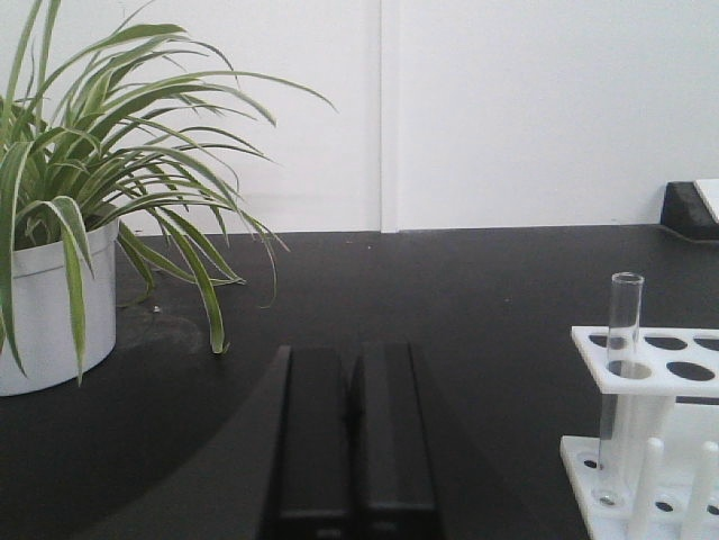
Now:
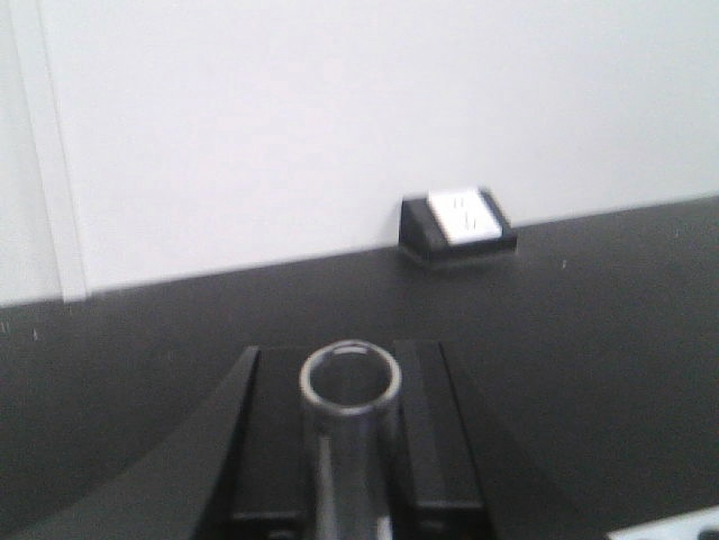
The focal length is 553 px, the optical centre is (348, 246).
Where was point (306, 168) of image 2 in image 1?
[577, 146]
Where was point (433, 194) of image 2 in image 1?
[700, 179]
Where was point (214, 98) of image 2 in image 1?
[508, 86]
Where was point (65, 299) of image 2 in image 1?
[383, 232]
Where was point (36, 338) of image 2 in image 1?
[370, 249]
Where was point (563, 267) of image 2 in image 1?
out of view
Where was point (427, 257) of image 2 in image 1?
[690, 233]
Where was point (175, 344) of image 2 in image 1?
[466, 263]
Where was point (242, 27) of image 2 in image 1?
[539, 30]
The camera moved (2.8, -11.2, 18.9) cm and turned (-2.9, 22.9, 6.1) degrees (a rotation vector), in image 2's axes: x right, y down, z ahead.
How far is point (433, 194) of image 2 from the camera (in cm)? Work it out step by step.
Same point in image 1: (700, 179)
Lens distortion: small
With the camera's turn undone = (700, 179) rotated by (2.9, -22.9, -6.1) degrees = (434, 141)
Disparity in y = 141 - 194 = -53 px
Pixels from centre = 141 - 246 = -105 px
Depth = (focal length × move down - pixels from centre × move ahead) / disparity = (553 × (-11.2) - (-105) × 18.9) / (-53) = (-6193.6 - (-1984.5)) / (-53) = -4209.1 / (-53) = 79.4 cm
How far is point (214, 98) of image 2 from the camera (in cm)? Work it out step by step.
Same point in image 1: (508, 86)
Lens distortion: small
With the camera's turn undone = (508, 86) rotated by (2.9, -22.9, -6.1) degrees = (264, 56)
Disparity in x = 264 - 214 = 50 px
Pixels from centre = 264 - 348 = -84 px
Depth = (focal length × move right - pixels from centre × move ahead) / disparity = (553 × 2.8 - (-84) × 18.9) / 50 = (1548.4 - (-1587.6)) / 50 = 3136 / 50 = 62.7 cm
